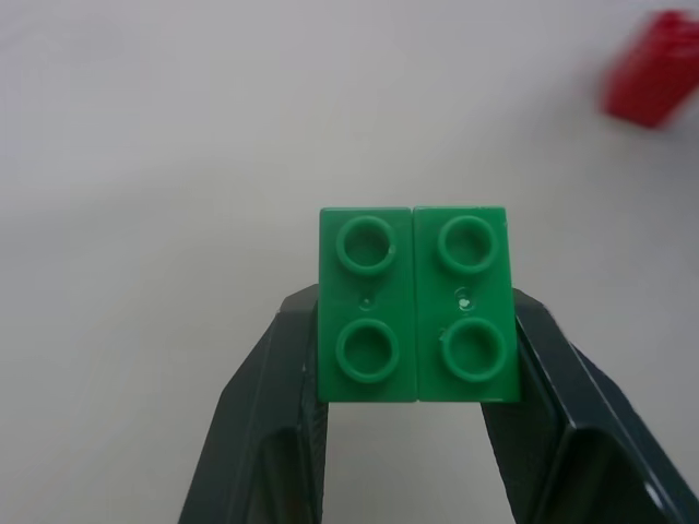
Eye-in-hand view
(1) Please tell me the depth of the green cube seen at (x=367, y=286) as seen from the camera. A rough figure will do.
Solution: 3 inches
